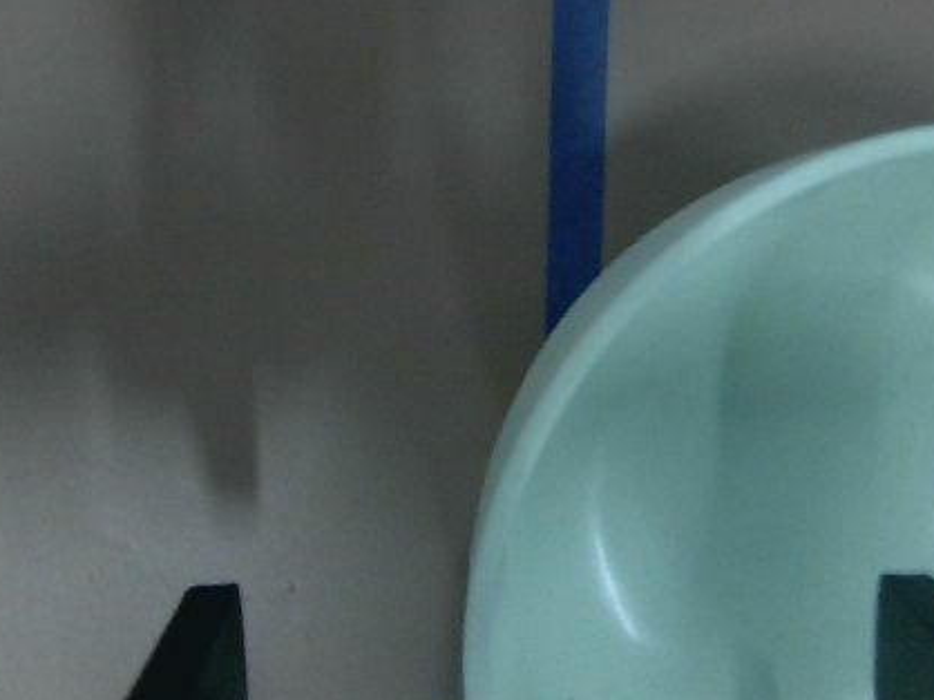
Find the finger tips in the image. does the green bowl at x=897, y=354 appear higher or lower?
higher
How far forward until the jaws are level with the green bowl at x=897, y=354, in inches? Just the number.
1.3
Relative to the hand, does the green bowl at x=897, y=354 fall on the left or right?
right
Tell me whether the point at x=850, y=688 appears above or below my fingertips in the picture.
below
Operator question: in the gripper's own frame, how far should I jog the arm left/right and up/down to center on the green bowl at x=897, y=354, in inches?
right: 2.5 and up: 1.2
